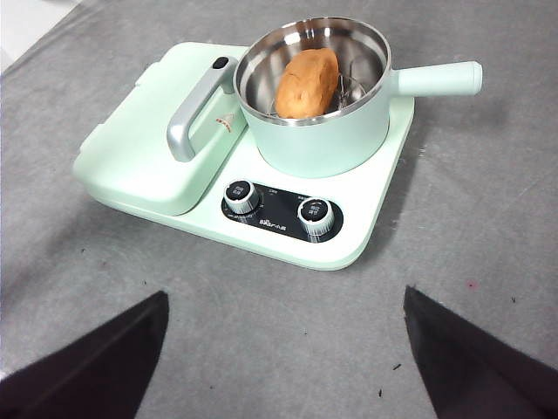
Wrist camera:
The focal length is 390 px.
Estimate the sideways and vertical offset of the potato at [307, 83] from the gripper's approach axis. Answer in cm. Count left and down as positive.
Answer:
(-2.0, -4.7)
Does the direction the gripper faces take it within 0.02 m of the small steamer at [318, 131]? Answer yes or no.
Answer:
no
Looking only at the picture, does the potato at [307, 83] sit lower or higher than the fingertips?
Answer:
higher
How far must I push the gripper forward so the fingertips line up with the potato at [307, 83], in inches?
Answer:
11.6
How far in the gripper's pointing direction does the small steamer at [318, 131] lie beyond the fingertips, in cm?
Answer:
25.5
